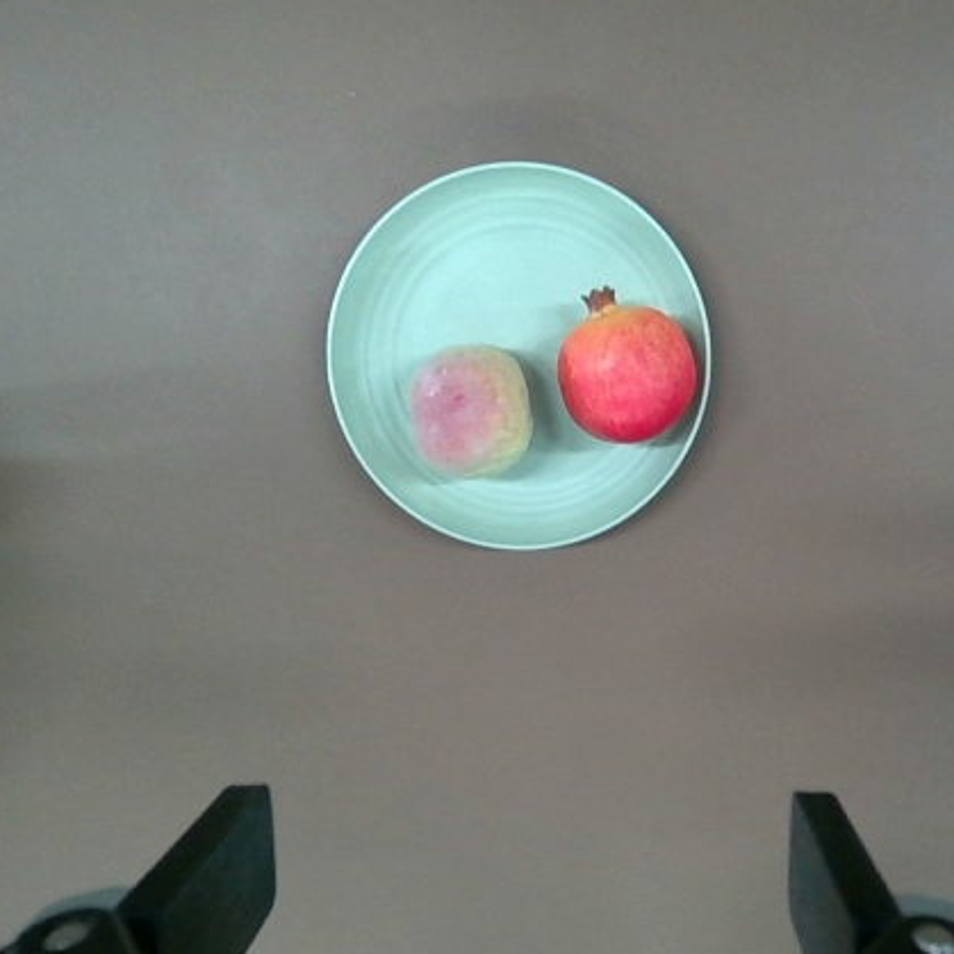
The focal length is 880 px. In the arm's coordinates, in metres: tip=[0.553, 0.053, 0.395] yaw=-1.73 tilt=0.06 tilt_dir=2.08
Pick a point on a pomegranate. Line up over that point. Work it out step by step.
Pomegranate: at (624, 363)
Going straight down, the gripper lands at: (603, 493)
Gap right in the image: about 0.014 m
Gap up in the image: about 0.079 m
Image right, in the arm's axes = (cos(yaw), sin(yaw)) = (cos(-1.73), sin(-1.73)) = (-0.159, -0.987)
Image up, in the arm's axes = (-sin(yaw), cos(yaw)) = (0.987, -0.159)
Move = gap right * image right + gap up * image up = 0.014 * (-0.159, -0.987) + 0.079 * (0.987, -0.159) = (0.076, -0.026) m
New position = tip + move = (0.553, 0.053) + (0.076, -0.026) = (0.629, 0.027) m
Distance to move = sqrt(0.076^2 + (-0.026)^2) = 0.080 m
Lined up to begin with (within 0.02 m)? 0.080 >= 0.02, so no
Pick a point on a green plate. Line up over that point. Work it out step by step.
Green plate: at (488, 258)
Going straight down, the gripper lands at: (603, 493)
Gap right in the image: about -0.067 m
Gap up in the image: about 0.141 m
Image right, in the arm's axes = (cos(yaw), sin(yaw)) = (cos(-1.73), sin(-1.73)) = (-0.159, -0.987)
Image up, in the arm's axes = (-sin(yaw), cos(yaw)) = (0.987, -0.159)
Move = gap right * image right + gap up * image up = -0.067 * (-0.159, -0.987) + 0.141 * (0.987, -0.159) = (0.150, 0.044) m
New position = tip + move = (0.553, 0.053) + (0.150, 0.044) = (0.703, 0.097) m
Distance to move = sqrt(0.150^2 + 0.044^2) = 0.156 m
Lined up to begin with (within 0.02 m)? 0.156 >= 0.02, so no
